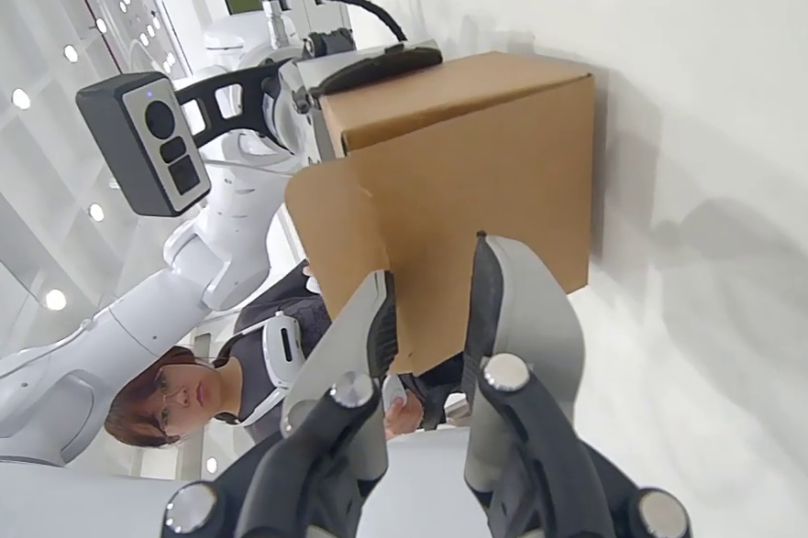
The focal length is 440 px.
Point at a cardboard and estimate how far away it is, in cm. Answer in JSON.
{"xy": [470, 145], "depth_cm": 13.0}
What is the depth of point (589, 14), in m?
0.134
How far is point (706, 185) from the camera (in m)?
0.110
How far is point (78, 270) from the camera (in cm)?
502.5
